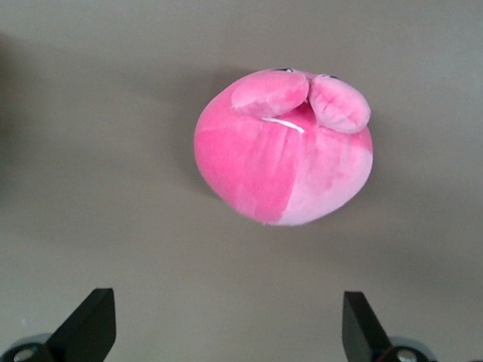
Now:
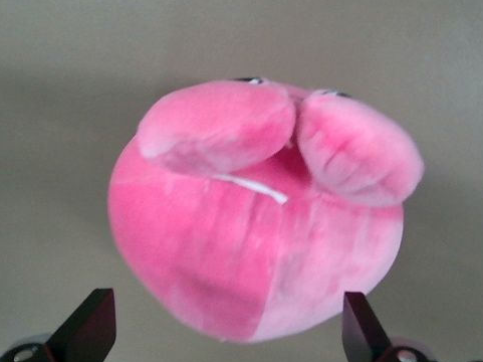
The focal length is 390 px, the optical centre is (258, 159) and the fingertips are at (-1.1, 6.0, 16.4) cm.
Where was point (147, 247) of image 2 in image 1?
[225, 163]
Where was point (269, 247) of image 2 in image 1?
[295, 157]
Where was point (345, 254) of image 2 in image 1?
[335, 165]
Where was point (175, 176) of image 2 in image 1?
[242, 122]
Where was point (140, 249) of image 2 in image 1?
[220, 165]
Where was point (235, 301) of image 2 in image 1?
[275, 189]
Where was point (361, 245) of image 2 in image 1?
[345, 161]
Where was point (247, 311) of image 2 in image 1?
[282, 194]
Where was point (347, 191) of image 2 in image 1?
[333, 122]
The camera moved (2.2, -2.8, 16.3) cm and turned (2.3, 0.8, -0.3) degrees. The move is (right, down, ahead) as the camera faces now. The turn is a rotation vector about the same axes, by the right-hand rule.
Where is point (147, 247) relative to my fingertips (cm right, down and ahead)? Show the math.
In image 1: (225, 163)
Lens distortion: small
With the camera's turn undone = (225, 163) rotated by (-2.3, -0.8, 0.3) degrees = (219, 178)
Parallax in x = 219 - 147 = 72 px
Pixels from centre = 219 - 258 = -39 px
Depth = (focal length * move right - pixels from centre * move ahead) / parallax = (390 * 2.2 - (-39) * 16.3) / 72 = (858 - (-635.7)) / 72 = 1493.7 / 72 = 20.7 cm
Right of the camera = (x - centre x) * depth / focal length = (147 - 258) * 20.7 / 390 = -5.9 cm
Down from the camera = (y - centre y) * depth / focal length = (247 - 159) * 20.7 / 390 = 4.7 cm
Offset = (right, down, depth) - fingertips = (-5.9, 4.7, 20.7) - (-1.1, 6.0, 16.4) = (-4.8, -1.3, 4.3) cm
Between the fingers? no
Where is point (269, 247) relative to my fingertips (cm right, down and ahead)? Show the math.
In image 1: (295, 157)
Lens distortion: small
With the camera's turn undone = (295, 157) rotated by (-2.3, -0.8, 0.3) degrees = (290, 173)
Parallax in y = 173 - 247 = -74 px
Pixels from centre = 173 - 159 = 14 px
Depth = (focal length * move down - pixels from centre * move ahead) / parallax = (390 * (-2.8) - 14 * 16.3) / (-74) = (-1092 - 228.2) / (-74) = -1320.2 / (-74) = 17.8 cm
Right of the camera = (x - centre x) * depth / focal length = (269 - 258) * 17.8 / 390 = 0.5 cm
Down from the camera = (y - centre y) * depth / focal length = (247 - 159) * 17.8 / 390 = 4.0 cm
Offset = (right, down, depth) - fingertips = (0.5, 4.0, 17.8) - (-1.1, 6.0, 16.4) = (1.6, -2.0, 1.4) cm
Between the fingers? no
